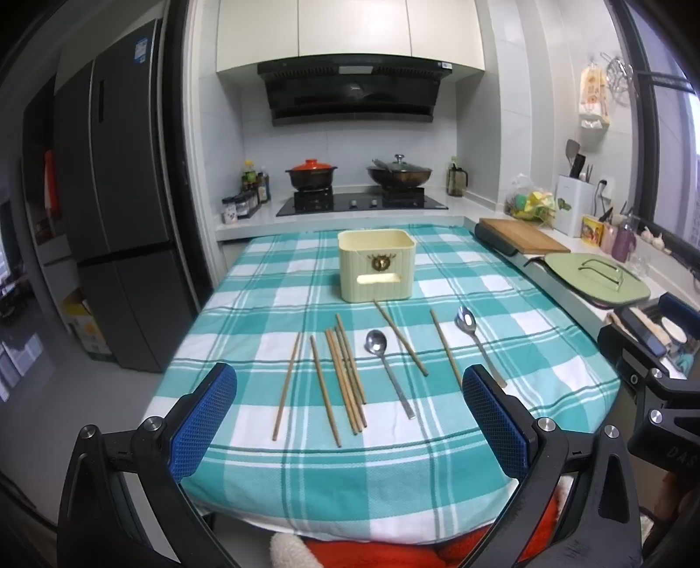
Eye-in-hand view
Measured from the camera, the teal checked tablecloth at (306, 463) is 268 millimetres away.
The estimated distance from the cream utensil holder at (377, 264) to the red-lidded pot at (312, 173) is 769 millimetres.
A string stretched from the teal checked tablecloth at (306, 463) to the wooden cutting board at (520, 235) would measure 858 millimetres.
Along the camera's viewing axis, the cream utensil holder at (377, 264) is 539 millimetres out.
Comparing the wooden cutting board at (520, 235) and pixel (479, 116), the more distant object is pixel (479, 116).
